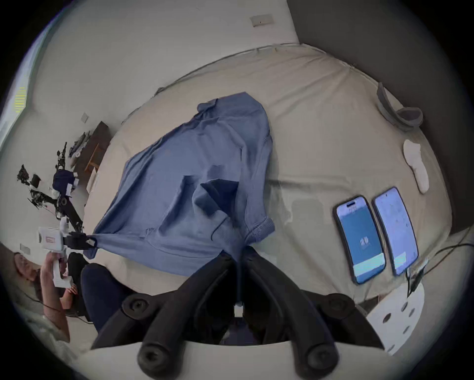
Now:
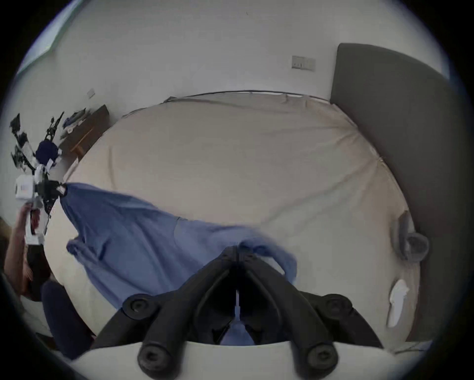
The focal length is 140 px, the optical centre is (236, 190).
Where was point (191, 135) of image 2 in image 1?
[188, 99]
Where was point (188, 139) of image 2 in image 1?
[187, 102]
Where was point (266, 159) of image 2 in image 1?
[249, 88]
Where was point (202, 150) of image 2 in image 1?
[200, 102]
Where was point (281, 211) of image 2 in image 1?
[267, 108]
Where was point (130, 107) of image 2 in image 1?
[126, 112]
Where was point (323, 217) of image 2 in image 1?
[302, 103]
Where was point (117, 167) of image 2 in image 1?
[135, 146]
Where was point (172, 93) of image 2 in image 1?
[159, 85]
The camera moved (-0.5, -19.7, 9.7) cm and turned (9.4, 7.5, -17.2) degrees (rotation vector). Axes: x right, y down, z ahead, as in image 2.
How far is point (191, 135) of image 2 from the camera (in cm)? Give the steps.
Match in image 1: (188, 99)
Lens distortion: too large to triangulate
Depth by eye ≈ 53.4 cm
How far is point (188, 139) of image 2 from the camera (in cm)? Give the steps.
Match in image 1: (187, 102)
Lens distortion: too large to triangulate
Depth by eye ≈ 52.1 cm
